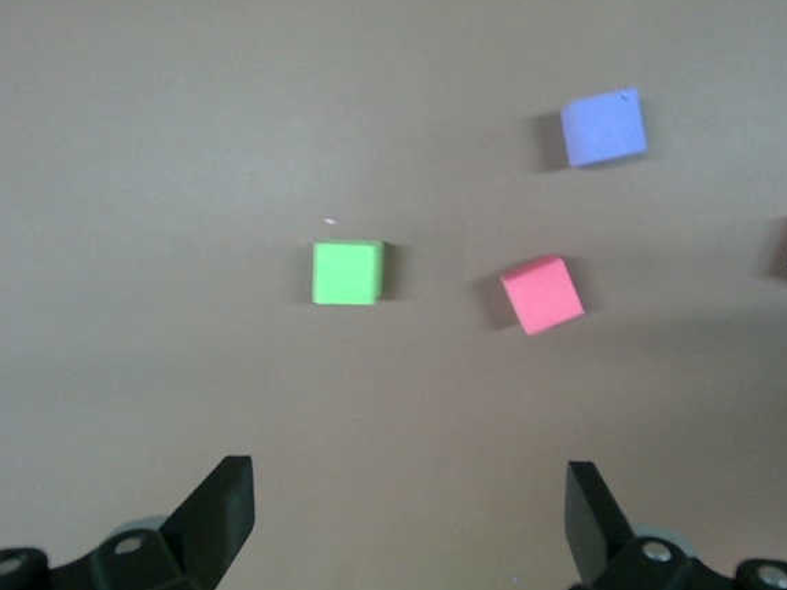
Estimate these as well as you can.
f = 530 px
Does the bright pink block located at (544, 300) lie on the left-hand or right-hand side of the gripper?
Answer: Right.
How deep is the bright pink block located at (544, 300) relative to the fingertips, in the gripper's pointing direction?
Answer: Around 36.9 centimetres.
Operator here: in the gripper camera, should I jog up or down to aim at the bright pink block located at (544, 300)?
Answer: Up.
